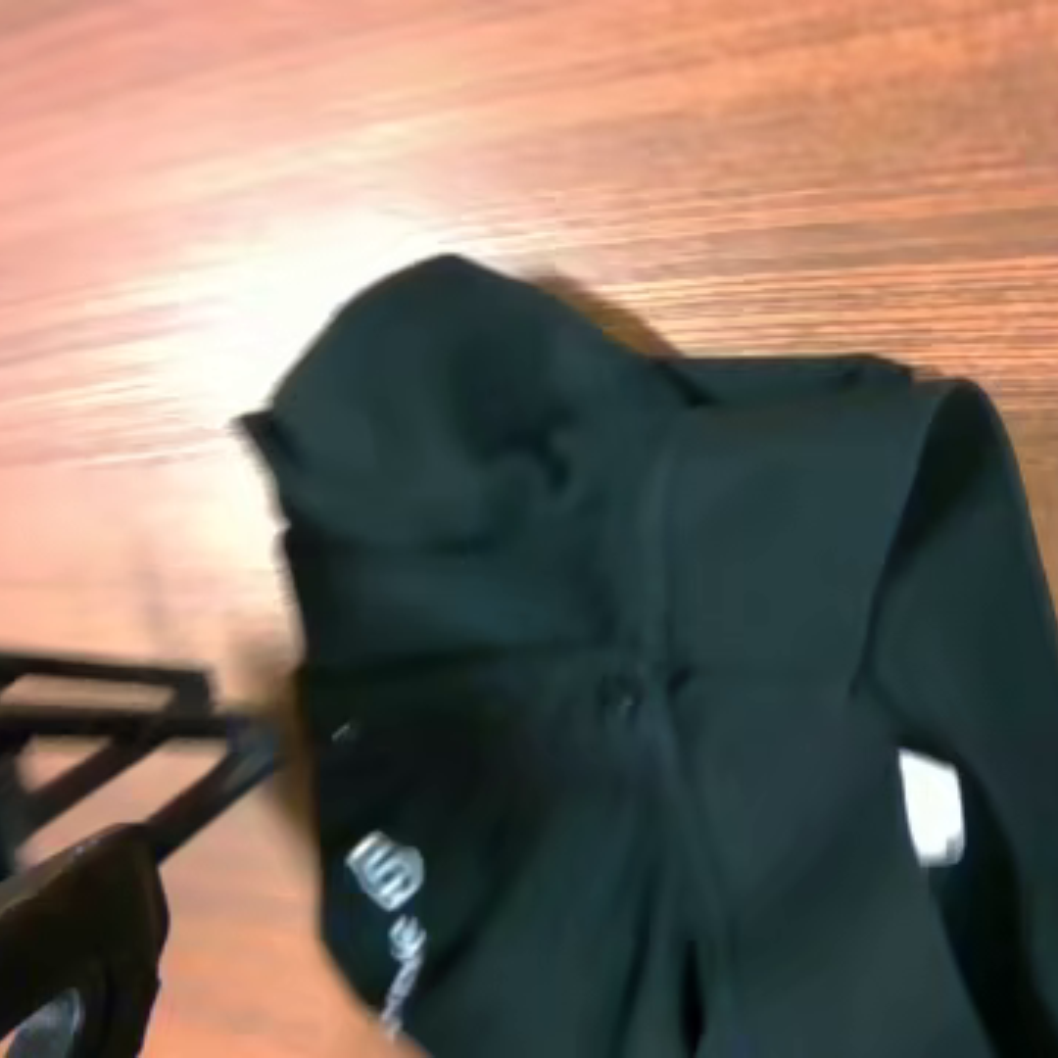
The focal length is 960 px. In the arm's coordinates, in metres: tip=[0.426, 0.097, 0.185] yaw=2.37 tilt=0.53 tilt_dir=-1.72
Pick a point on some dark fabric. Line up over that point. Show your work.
Dark fabric: pixel (665, 571)
Going straight down, the gripper lands at: (846, 657)
Offset right in the image: about -0.048 m
Offset up in the image: about 0.022 m
Image right, in the arm's axes = (cos(yaw), sin(yaw)) = (cos(2.37), sin(2.37)) = (-0.717, 0.697)
Image up, in the arm's axes = (-sin(yaw), cos(yaw)) = (-0.697, -0.717)
Move = offset right * image right + offset up * image up = -0.048 * (-0.717, 0.697) + 0.022 * (-0.697, -0.717) = (0.019, -0.049) m
New position = tip + move = (0.426, 0.097) + (0.019, -0.049) = (0.445, 0.048) m
Distance to move = sqrt(0.019^2 + (-0.049)^2) = 0.053 m
Already lined up (within 0.02 m)? 0.053 >= 0.02, so no
